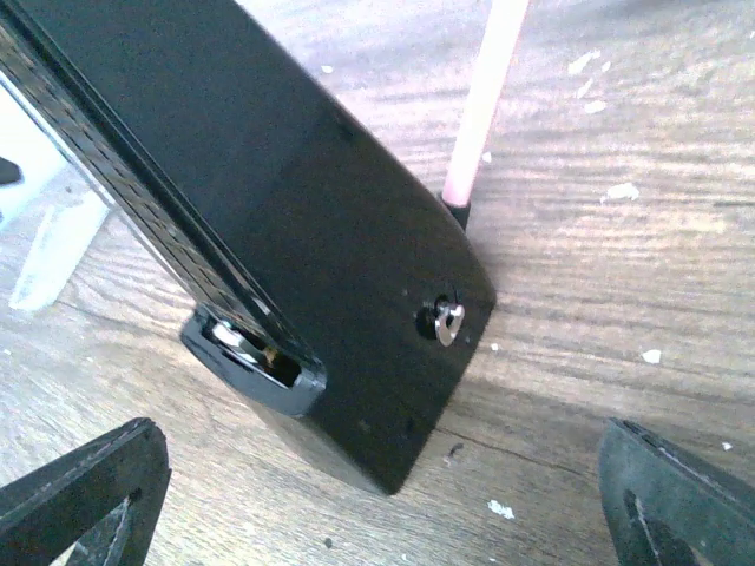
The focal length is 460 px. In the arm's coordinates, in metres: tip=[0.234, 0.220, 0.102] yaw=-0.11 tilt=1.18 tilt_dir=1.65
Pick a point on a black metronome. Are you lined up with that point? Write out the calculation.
Black metronome: pixel (342, 289)
Going straight down, the gripper lands at: (489, 535)
Gap right in the picture ≈ -0.016 m
Gap up in the picture ≈ 0.053 m
Picture right, in the arm's axes = (cos(yaw), sin(yaw)) = (cos(-0.11), sin(-0.11)) = (0.994, -0.110)
Picture up, in the arm's axes = (-sin(yaw), cos(yaw)) = (0.110, 0.994)
Move = gap right * picture right + gap up * picture up = -0.016 * (0.994, -0.110) + 0.053 * (0.110, 0.994) = (-0.010, 0.054) m
New position = tip + move = (0.234, 0.220) + (-0.010, 0.054) = (0.224, 0.274) m
Distance to move = sqrt((-0.010)^2 + 0.054^2) = 0.055 m
Lined up (within 0.02 m)? 0.055 >= 0.02, so no
